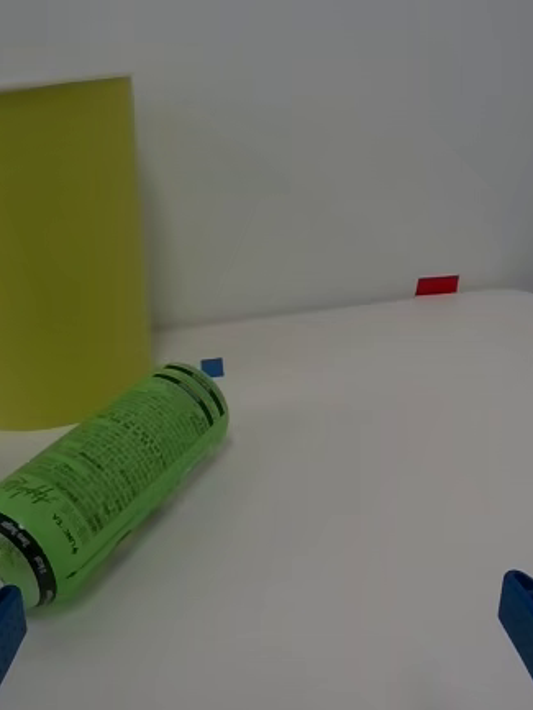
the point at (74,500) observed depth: 29 cm
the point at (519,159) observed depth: 63 cm
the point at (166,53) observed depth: 55 cm
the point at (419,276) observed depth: 67 cm
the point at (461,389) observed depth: 48 cm
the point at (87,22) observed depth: 53 cm
